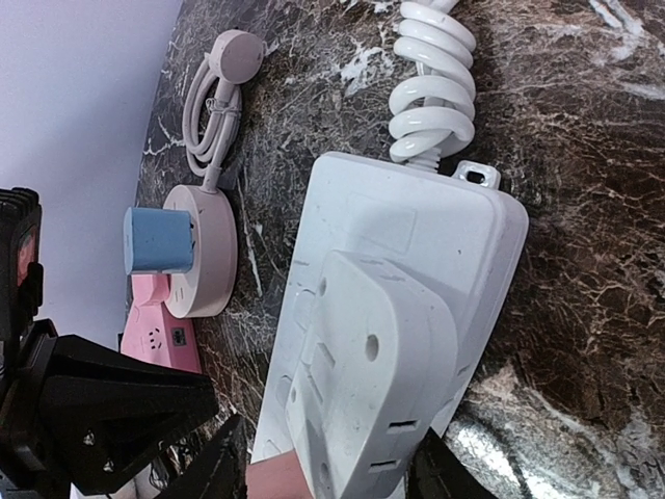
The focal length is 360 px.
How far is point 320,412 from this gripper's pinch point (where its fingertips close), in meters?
0.007

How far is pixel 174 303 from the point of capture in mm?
254

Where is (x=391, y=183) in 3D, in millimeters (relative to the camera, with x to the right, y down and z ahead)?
(21, -21, 108)

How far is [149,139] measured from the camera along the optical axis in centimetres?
43.5

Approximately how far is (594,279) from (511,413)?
0.177 feet

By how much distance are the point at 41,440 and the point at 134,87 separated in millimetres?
479

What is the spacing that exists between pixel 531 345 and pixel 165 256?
20.3 centimetres

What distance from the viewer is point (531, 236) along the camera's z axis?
0.10 metres

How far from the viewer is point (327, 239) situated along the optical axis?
128mm

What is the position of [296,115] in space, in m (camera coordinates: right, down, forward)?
(-0.015, -0.076, 0.193)

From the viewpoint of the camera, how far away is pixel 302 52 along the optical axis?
190 millimetres

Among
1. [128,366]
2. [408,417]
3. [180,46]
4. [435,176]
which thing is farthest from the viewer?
[180,46]

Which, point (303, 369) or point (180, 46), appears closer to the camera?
point (303, 369)

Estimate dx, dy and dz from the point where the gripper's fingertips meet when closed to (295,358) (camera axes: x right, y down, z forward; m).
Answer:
(-0.012, -0.008, 0.047)

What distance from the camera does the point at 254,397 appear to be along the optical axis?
8.79 inches

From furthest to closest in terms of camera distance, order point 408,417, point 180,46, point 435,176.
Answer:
point 180,46, point 435,176, point 408,417

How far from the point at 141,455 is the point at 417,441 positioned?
5.25 inches

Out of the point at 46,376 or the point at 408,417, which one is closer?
the point at 408,417

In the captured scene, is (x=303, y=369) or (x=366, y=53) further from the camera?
(x=366, y=53)

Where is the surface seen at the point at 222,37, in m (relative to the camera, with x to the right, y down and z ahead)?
(-0.065, -0.137, 0.196)

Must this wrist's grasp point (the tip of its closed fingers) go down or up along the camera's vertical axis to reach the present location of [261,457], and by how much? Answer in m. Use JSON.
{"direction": "down", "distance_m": 0.057}

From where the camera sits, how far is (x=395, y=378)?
0.07m

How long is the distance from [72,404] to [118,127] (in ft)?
1.48

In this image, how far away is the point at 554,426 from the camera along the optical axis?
0.09 meters

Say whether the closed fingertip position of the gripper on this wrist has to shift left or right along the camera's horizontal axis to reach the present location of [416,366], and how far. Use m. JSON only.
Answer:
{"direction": "right", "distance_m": 0.019}

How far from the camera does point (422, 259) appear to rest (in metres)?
0.10

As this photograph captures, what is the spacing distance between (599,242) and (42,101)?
590mm
